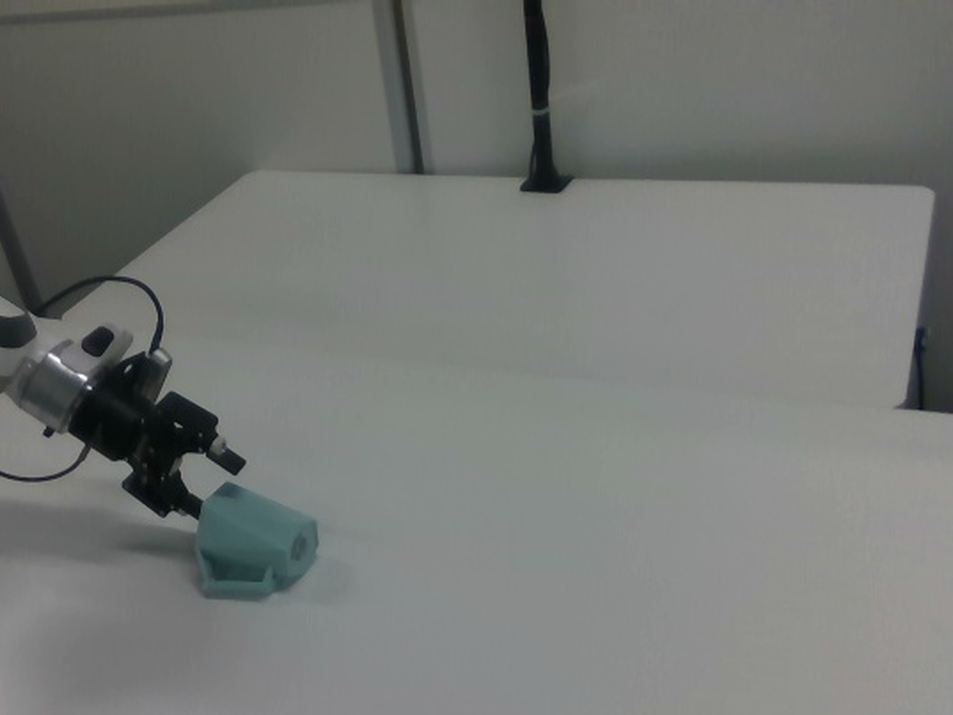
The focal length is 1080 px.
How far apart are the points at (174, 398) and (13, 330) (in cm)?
16.5
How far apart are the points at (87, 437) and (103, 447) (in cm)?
2.0
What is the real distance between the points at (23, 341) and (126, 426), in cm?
13.0
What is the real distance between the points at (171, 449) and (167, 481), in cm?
6.1
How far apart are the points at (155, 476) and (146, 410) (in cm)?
7.3
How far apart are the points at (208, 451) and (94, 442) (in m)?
0.12
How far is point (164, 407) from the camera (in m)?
1.06
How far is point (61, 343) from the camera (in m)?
1.10
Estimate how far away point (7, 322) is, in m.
1.01
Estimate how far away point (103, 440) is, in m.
1.09
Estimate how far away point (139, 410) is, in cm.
109.1
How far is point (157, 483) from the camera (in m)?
1.12
